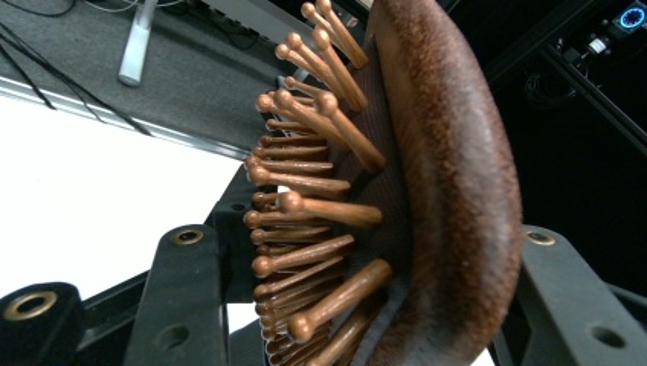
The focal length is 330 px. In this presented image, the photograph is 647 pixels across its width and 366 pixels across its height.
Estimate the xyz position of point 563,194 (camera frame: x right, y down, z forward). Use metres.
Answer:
(0.805, 0.041, 1.090)

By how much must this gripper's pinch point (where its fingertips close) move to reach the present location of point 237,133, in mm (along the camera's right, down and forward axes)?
(-388, -224, 1360)

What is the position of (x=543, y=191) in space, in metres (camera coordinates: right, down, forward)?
(0.766, 0.032, 1.131)

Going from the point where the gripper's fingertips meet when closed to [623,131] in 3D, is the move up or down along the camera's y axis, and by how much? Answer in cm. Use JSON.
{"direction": "up", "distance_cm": 15.7}

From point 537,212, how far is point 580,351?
4.256ft

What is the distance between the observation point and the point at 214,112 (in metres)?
1.456

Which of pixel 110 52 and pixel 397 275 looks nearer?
pixel 397 275

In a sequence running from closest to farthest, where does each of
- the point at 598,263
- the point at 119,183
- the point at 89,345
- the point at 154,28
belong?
the point at 89,345
the point at 119,183
the point at 598,263
the point at 154,28

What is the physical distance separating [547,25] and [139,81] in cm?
145.4

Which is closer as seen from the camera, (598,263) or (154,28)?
(598,263)

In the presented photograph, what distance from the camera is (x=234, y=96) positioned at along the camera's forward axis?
5.269 ft

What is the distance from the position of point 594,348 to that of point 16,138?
0.399 meters

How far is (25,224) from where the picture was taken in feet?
0.796

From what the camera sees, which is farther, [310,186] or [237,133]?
[237,133]

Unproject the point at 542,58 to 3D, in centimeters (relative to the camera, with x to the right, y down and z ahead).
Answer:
(78.0, -43.7, 115.9)

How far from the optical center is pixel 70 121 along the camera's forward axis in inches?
13.00

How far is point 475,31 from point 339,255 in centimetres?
151.8

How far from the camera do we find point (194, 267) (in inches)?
2.78

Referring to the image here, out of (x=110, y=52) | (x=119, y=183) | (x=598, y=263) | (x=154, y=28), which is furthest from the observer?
(x=154, y=28)

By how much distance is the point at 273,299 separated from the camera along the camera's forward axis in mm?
78

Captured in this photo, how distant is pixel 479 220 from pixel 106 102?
135.6cm

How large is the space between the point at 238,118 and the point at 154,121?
15.69 inches

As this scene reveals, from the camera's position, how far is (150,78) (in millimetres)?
1323

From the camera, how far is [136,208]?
306 millimetres

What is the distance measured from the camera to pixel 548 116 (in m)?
1.143

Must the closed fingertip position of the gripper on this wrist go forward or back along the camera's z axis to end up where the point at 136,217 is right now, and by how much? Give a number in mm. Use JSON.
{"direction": "forward", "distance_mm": 187}

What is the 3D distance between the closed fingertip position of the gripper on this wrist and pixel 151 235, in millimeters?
252
